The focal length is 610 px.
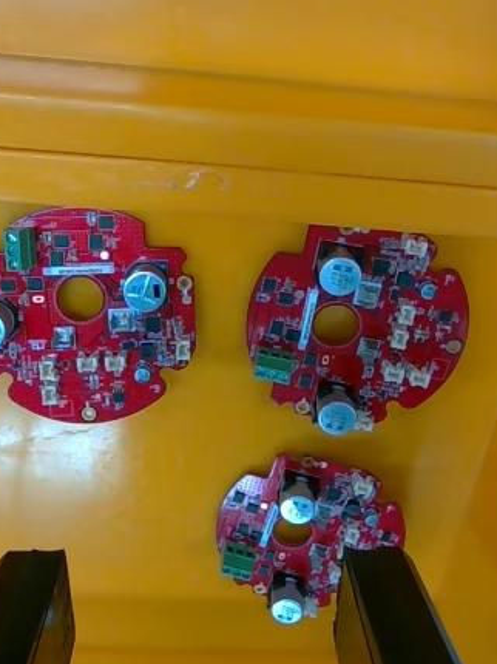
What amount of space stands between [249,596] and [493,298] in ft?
0.662

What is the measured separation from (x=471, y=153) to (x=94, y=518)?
0.239 meters

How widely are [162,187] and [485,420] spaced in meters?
0.206

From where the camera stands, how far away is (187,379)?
272 mm

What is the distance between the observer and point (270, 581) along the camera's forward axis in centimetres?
32.2

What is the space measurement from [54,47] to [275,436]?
19.1 cm

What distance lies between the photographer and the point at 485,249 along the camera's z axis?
25.8 cm

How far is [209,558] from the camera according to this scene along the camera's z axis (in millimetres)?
323

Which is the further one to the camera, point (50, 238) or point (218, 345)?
point (218, 345)

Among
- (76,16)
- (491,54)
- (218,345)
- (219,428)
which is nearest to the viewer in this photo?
(76,16)

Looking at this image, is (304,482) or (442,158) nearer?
(442,158)

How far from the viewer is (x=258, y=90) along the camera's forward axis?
0.658 feet

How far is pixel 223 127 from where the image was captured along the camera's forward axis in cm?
16.1

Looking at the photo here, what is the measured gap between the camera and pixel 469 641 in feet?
1.055

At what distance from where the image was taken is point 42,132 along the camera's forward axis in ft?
0.513

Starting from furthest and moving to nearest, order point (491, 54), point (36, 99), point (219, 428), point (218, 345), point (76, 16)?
1. point (219, 428)
2. point (218, 345)
3. point (491, 54)
4. point (76, 16)
5. point (36, 99)

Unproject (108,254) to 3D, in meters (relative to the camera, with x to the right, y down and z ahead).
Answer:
(-0.056, -0.031, 0.237)

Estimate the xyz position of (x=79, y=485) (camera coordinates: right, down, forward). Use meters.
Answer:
(-0.081, 0.074, 0.293)

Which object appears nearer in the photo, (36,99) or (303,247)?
(36,99)

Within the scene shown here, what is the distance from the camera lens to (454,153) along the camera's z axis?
0.172 metres

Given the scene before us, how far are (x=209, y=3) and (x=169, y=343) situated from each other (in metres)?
0.130

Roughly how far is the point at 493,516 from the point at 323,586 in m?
0.090

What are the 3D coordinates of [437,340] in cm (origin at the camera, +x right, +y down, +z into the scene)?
(7.8, 0.3, 25.9)
